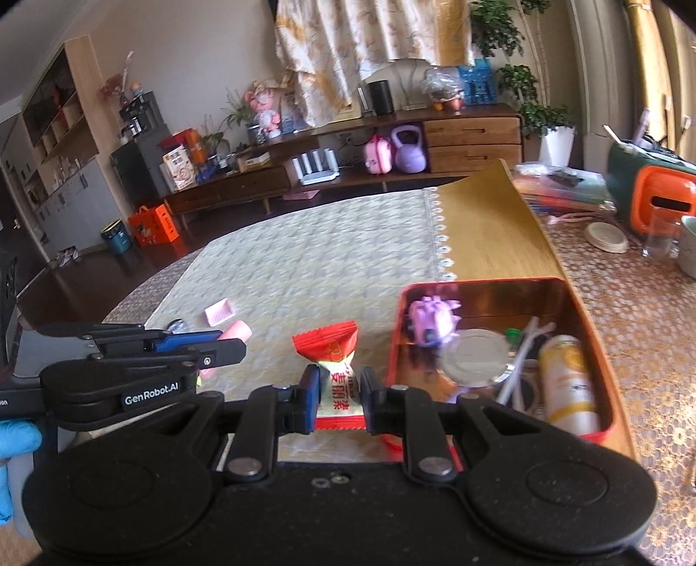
* **the small yellow can @ (566, 383) observed depth:** 21 centimeters.
* **range to the purple toy @ (431, 320):** 30 centimeters.
* **relative depth point (278, 146) wrt point (419, 65):** 38 centimeters.
* **viewer distance to the round silver lid @ (476, 357):** 27 centimeters.
* **3D dist the round silver lid @ (476, 357) to the purple toy @ (431, 320):** 6 centimeters.
* **less depth (point (327, 234) vs point (80, 290)):** Point (327, 234).
